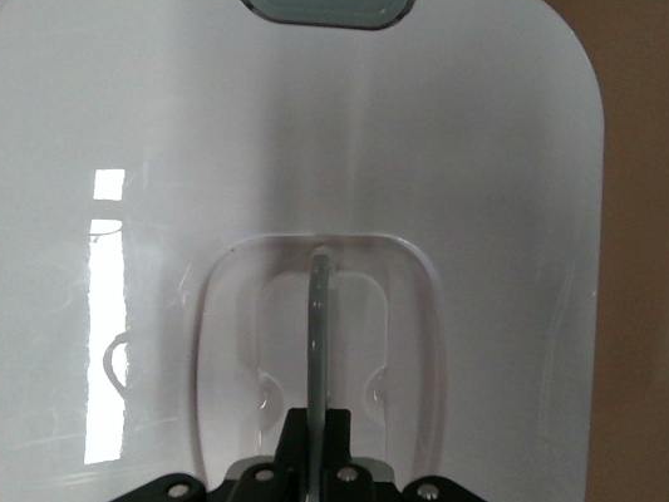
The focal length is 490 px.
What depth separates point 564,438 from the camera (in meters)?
0.19

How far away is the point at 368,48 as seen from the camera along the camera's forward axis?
7.04 inches

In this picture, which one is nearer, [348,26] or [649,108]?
[348,26]

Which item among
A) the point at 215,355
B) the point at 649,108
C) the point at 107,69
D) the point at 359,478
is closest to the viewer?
the point at 359,478

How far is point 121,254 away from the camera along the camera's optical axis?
17.6 centimetres

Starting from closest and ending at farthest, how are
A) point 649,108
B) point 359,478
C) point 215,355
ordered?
point 359,478
point 215,355
point 649,108

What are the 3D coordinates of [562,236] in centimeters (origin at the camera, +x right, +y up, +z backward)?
(8.9, 0.6, -18.6)

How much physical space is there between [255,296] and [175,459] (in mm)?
70

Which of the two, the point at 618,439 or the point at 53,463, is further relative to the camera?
the point at 618,439

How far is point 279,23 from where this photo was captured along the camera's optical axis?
0.574 feet

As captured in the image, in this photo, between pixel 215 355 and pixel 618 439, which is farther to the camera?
pixel 618 439

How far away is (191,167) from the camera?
17.8cm

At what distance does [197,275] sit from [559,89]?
153mm

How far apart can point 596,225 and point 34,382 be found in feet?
0.70

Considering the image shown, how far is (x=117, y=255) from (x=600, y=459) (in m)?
0.45

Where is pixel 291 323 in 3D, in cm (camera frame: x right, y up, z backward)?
(-1.6, -2.8, -18.7)

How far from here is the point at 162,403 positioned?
0.18 meters

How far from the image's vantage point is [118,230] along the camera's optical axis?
0.17 m

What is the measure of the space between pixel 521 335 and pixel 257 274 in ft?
0.35

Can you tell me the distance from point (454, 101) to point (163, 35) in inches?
4.21

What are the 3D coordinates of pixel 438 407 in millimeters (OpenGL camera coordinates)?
(42, -63, -194)

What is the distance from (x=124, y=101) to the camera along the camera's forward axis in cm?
16.9

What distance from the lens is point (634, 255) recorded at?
0.42 metres
